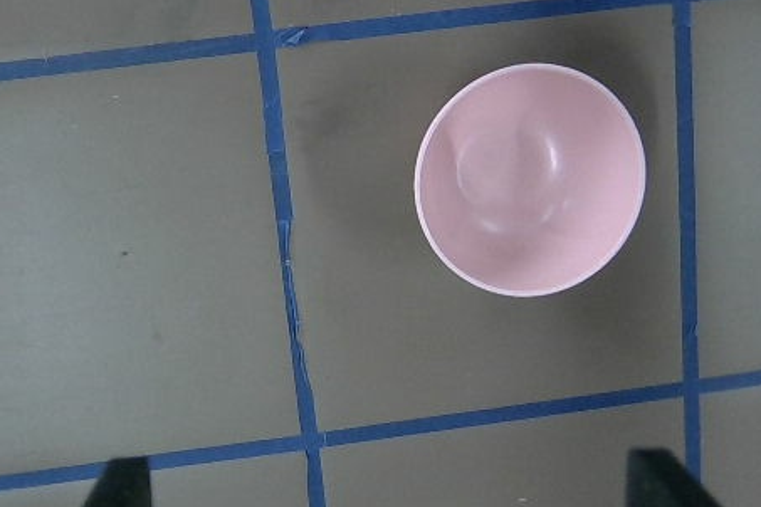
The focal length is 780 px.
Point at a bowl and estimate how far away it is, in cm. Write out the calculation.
Position in the image: (530, 163)
Edge pixels: (530, 64), (530, 296)
Apparent span = 296 - 64 = 232 px
True span: about 11.9 cm
Depth = focal length * true span / apparent span = 780 * 11.9 / 232 = 40.0 cm
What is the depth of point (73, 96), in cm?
42.4
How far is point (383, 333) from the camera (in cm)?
46.0
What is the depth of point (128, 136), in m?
0.429
